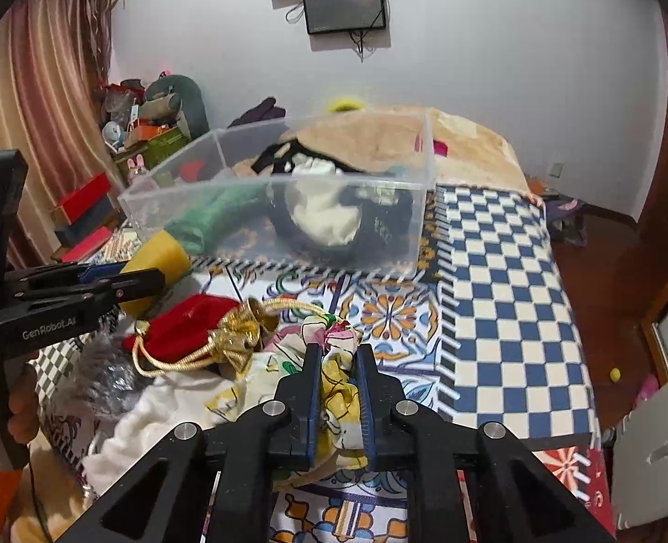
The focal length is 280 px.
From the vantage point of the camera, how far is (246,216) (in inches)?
7.20

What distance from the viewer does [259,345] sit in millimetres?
140

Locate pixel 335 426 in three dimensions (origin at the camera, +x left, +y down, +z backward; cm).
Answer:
(-0.1, 5.5, -9.1)

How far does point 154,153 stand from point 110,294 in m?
1.582

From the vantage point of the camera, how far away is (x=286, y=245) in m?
0.195

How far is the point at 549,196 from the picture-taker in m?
1.076

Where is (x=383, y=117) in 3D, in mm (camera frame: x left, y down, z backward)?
(-49, -154, -253)

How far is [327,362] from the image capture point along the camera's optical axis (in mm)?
108

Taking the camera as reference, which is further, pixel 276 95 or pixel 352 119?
pixel 276 95

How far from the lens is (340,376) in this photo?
4.09 inches

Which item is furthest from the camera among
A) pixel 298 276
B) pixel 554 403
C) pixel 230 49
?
pixel 230 49

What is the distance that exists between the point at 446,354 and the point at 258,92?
1753mm

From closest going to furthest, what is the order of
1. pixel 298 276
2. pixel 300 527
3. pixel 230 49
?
pixel 300 527 → pixel 298 276 → pixel 230 49

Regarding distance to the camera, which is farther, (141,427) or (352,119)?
(352,119)

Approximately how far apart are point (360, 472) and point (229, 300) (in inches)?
4.59

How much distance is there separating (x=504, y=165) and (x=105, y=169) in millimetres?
2013

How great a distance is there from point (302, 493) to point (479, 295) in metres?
0.154

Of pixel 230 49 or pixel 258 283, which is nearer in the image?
pixel 258 283

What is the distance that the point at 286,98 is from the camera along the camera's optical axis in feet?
4.643

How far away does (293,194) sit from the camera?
0.159 metres

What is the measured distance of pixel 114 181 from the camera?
1339 millimetres

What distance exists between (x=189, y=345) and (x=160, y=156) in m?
1.644

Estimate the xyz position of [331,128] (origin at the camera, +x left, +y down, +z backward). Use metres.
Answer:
(0.003, -0.152, -0.276)
